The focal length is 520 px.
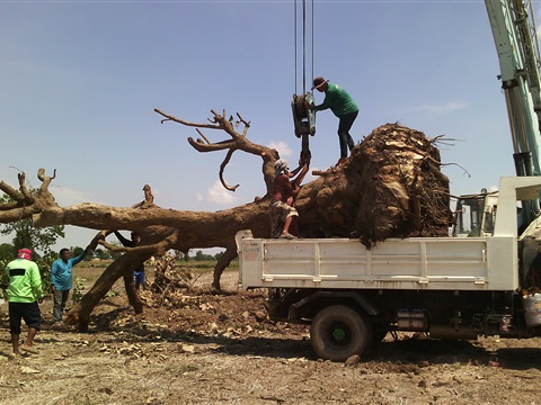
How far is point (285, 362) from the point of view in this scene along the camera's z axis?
307 inches

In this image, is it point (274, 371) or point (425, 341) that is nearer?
point (274, 371)

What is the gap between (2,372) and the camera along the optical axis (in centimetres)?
720

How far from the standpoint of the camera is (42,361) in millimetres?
8051

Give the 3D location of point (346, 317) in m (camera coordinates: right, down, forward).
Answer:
(1.15, 1.74, 7.81)

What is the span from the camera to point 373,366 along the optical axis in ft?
24.0

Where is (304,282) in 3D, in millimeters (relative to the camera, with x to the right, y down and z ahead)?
(530, 1241, 8000)

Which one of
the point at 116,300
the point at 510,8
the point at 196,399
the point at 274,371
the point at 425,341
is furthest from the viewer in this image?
the point at 116,300

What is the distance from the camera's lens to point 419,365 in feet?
24.0

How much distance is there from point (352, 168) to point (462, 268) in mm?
2611

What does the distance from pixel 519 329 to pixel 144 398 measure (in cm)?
514

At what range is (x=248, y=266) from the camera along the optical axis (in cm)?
835

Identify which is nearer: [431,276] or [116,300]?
[431,276]

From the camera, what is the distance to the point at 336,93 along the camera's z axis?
30.8ft

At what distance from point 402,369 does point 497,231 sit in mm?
2315

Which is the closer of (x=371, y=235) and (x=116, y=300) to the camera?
(x=371, y=235)

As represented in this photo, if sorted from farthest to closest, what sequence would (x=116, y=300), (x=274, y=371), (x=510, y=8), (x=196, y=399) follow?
(x=116, y=300) → (x=510, y=8) → (x=274, y=371) → (x=196, y=399)

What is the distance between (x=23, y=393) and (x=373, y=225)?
16.8 feet

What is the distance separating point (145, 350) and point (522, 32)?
1029 centimetres

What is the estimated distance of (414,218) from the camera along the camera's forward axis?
302 inches

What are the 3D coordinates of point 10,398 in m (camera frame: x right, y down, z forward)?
(-3.06, 2.32, 6.18)

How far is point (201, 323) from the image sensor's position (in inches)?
450

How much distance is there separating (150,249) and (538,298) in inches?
289
